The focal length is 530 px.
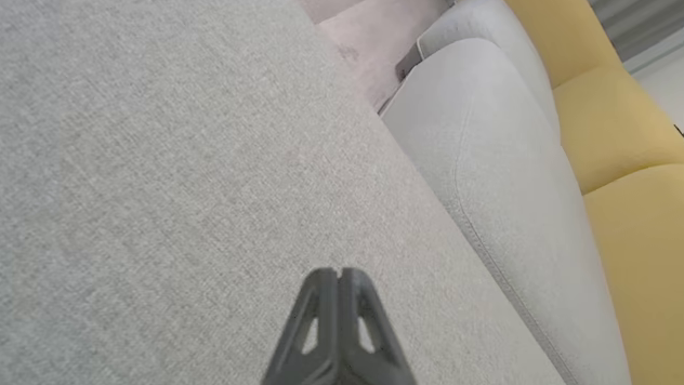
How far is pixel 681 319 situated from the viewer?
0.984 meters

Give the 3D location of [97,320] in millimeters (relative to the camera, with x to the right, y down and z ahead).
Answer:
(-68, 36, 144)

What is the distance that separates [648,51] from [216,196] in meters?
3.648

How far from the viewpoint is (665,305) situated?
1039mm

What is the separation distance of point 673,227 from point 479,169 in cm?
81.5

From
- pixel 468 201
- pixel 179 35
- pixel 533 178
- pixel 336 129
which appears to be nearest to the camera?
pixel 179 35

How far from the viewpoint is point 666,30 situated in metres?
3.251

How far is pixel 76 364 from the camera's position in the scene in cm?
13.3

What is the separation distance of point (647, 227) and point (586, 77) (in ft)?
4.747

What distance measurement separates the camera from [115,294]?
0.151m

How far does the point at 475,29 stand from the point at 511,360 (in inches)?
60.50

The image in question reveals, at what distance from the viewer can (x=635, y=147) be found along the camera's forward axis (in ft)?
5.417

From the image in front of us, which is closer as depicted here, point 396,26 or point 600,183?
point 600,183

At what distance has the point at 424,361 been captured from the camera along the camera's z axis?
26.0 cm

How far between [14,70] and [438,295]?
0.239 m

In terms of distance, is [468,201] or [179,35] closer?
[179,35]

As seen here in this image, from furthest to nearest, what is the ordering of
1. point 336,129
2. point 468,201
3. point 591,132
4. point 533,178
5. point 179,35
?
point 591,132 > point 533,178 > point 468,201 > point 336,129 > point 179,35

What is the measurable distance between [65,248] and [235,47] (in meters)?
0.162

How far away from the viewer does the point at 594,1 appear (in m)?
3.286

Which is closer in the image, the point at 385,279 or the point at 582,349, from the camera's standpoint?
the point at 385,279

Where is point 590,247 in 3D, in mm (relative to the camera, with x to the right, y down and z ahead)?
(505, 112, 1073)

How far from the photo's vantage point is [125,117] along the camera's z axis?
0.630ft

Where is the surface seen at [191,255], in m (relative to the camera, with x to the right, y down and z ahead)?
(-0.052, 0.022, 0.180)
